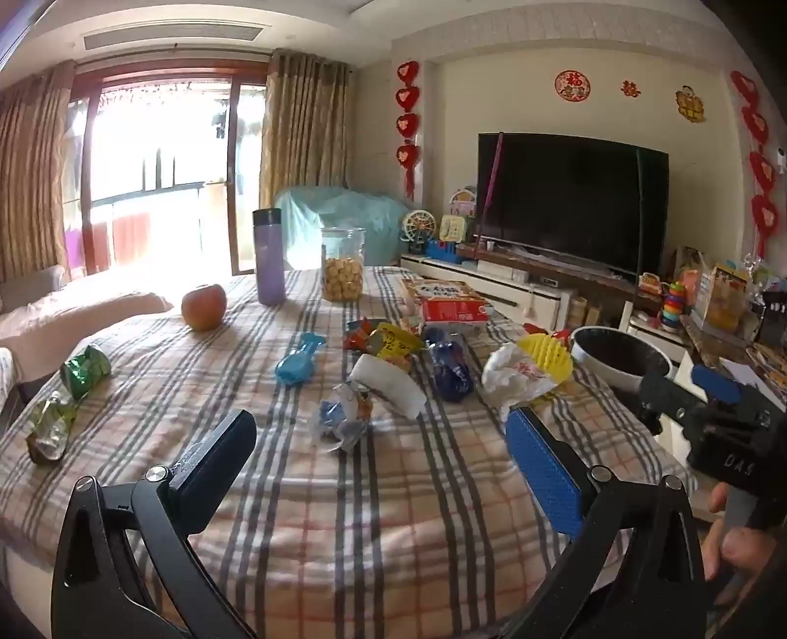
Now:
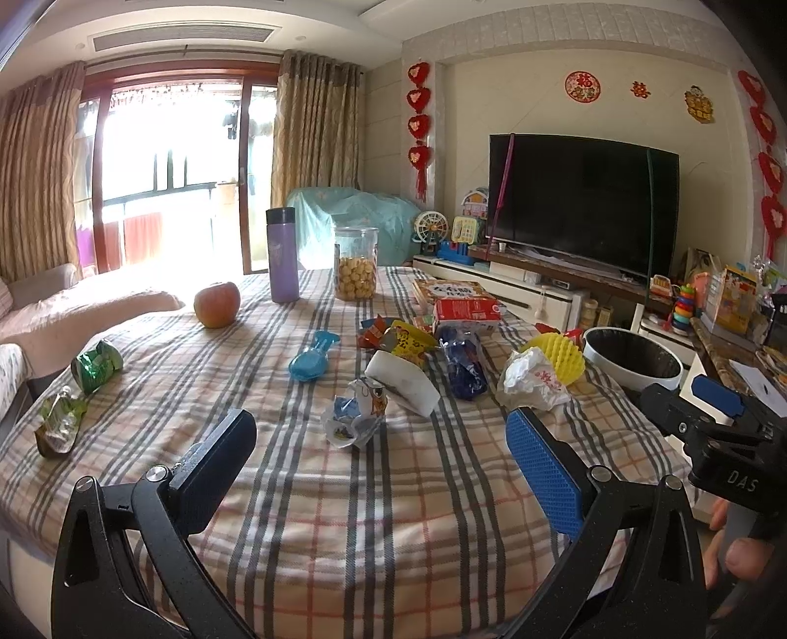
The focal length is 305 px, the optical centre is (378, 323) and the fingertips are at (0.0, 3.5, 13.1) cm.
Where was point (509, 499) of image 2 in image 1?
[497, 501]
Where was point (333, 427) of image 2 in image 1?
[319, 431]
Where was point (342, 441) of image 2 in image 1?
[328, 444]
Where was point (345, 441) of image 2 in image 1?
[331, 445]
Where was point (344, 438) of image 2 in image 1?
[330, 442]
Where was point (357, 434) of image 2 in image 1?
[344, 438]
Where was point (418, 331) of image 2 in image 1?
[405, 332]
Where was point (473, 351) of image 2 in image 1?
[459, 353]
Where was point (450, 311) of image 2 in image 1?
[436, 313]
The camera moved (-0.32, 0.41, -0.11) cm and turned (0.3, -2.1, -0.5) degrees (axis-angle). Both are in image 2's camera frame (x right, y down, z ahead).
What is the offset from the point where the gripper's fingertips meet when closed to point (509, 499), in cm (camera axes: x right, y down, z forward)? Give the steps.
Match in image 1: (497, 501)
Lens distortion: too large to triangulate
Estimated depth ≈ 19.0 cm
Right of the camera ≈ 10.0 cm
Down from the camera ≈ 13.5 cm
Offset = (right, down, depth) - fingertips = (10.0, 13.5, 19.0) - (0.0, 3.5, 13.1) = (10.0, 10.0, 5.9) cm
Would closing now pinch that exact spot? no
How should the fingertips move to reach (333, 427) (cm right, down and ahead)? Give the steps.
Match in image 1: (319, 431)
Lens distortion: small
Without the rotation = (319, 431) rotated by (-0.3, 2.1, 0.5) degrees = (329, 432)
Disparity in y = 432 - 427 = 5 px, too small to triangulate
Estimated depth ≈ 24.3 cm
Right of the camera ≈ -3.8 cm
Down from the camera ≈ 8.7 cm
Offset = (right, down, depth) - fingertips = (-3.8, 8.7, 24.3) - (0.0, 3.5, 13.1) = (-3.8, 5.2, 11.2) cm
Would closing now pinch that exact spot? no
